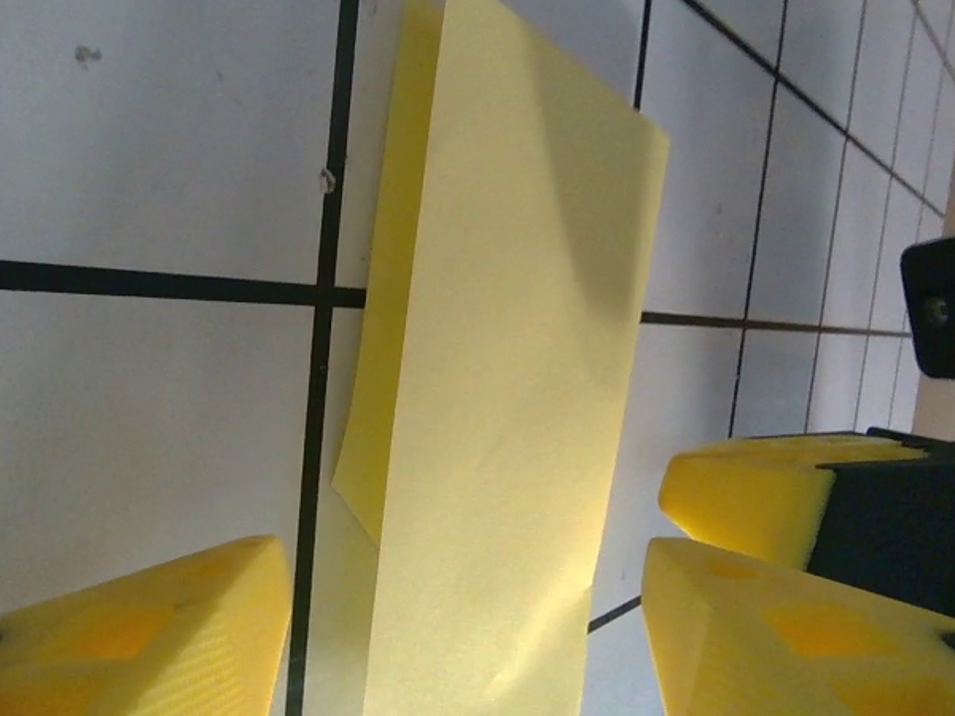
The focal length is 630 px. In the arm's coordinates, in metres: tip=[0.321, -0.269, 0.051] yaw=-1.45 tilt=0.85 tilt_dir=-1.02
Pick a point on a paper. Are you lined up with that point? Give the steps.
Paper: at (486, 425)
Spot straight below the gripper: (313, 494)
Gap right in the picture ≈ 0.039 m
Gap up in the picture ≈ 0.008 m
Picture right, in the arm's axes = (cos(yaw), sin(yaw)) = (cos(-1.45), sin(-1.45)) = (0.121, -0.993)
Picture up, in the arm's axes = (-sin(yaw), cos(yaw)) = (0.993, 0.121)
Move = gap right × picture right + gap up × picture up = 0.039 × (0.121, -0.993) + 0.008 × (0.993, 0.121) = (0.013, -0.038) m
New position = tip + move = (0.321, -0.269) + (0.013, -0.038) = (0.334, -0.307) m
Length of the move = √(0.013² + (-0.038)²) = 0.040 m
Lined up (within 0.02 m)? 0.040 ≥ 0.02, so no
